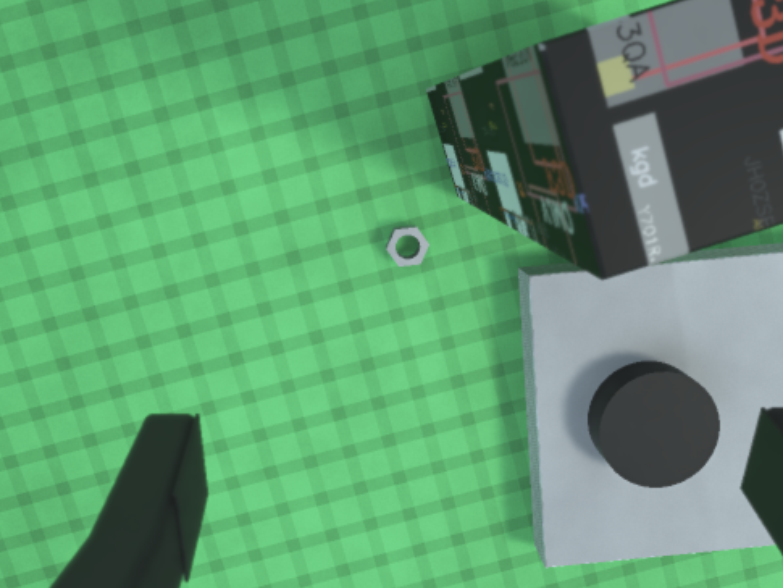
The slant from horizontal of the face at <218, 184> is 0°.
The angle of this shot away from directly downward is 13°.
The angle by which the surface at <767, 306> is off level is 0°.
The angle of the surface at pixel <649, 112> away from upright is 90°.
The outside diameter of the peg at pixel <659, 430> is 5 cm.
